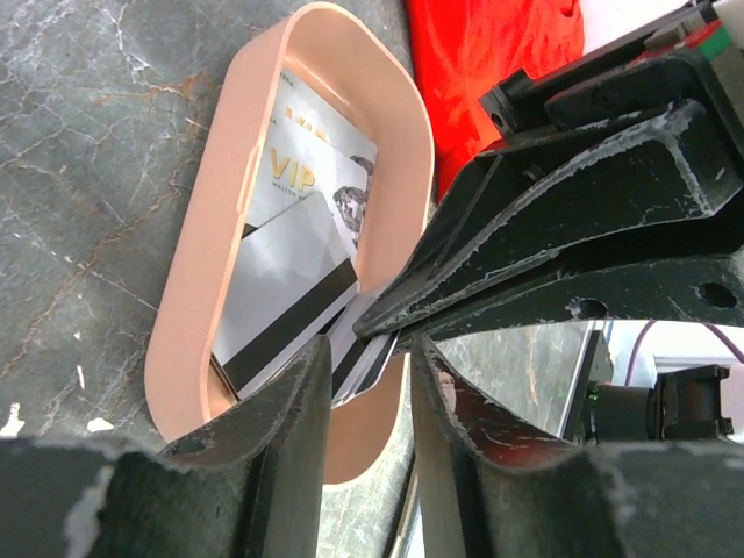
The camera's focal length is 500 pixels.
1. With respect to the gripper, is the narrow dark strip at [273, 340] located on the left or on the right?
left
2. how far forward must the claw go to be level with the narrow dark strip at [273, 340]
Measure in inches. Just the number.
1.3
